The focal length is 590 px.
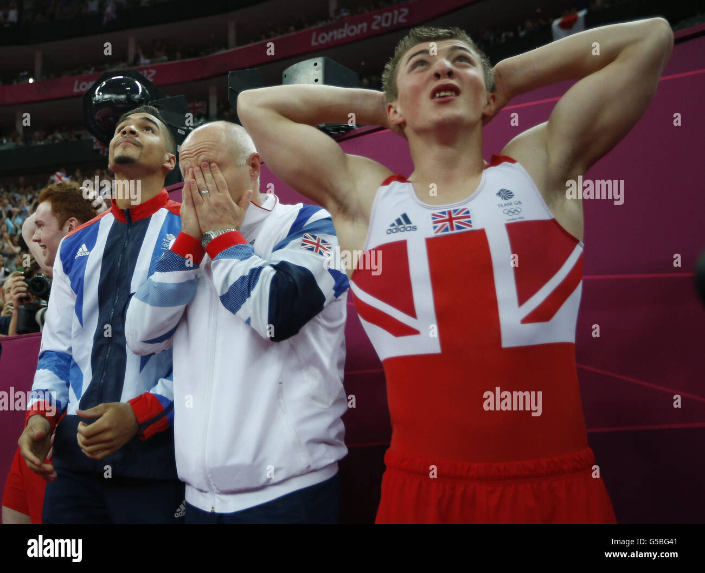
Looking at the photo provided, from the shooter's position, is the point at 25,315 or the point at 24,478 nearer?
the point at 24,478

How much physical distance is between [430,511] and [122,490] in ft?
2.98

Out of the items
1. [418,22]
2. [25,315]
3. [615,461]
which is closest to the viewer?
[615,461]

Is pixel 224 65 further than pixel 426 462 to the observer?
Yes

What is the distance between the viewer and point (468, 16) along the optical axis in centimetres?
1239

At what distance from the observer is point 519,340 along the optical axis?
1224 mm

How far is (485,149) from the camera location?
2113mm

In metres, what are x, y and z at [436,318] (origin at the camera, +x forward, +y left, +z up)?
(1.26, -0.18, -0.07)

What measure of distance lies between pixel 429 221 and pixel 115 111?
239 centimetres

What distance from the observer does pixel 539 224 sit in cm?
126

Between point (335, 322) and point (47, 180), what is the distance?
1800 centimetres

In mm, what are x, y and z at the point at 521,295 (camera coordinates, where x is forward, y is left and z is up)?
(1235, -354, -18)

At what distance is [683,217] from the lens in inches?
69.9

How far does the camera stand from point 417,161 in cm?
141

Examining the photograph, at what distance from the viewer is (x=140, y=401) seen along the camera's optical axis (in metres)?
1.61

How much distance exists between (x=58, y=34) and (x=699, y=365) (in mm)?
18674

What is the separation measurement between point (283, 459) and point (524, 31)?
11.8 m

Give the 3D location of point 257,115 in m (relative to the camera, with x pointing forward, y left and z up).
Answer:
(1.43, 0.23, 0.41)

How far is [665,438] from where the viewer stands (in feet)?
5.64

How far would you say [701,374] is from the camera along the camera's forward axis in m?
1.70

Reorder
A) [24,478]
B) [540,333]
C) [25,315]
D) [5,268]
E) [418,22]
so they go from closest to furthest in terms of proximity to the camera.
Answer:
[540,333] → [24,478] → [25,315] → [5,268] → [418,22]

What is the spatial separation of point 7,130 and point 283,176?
19643 mm
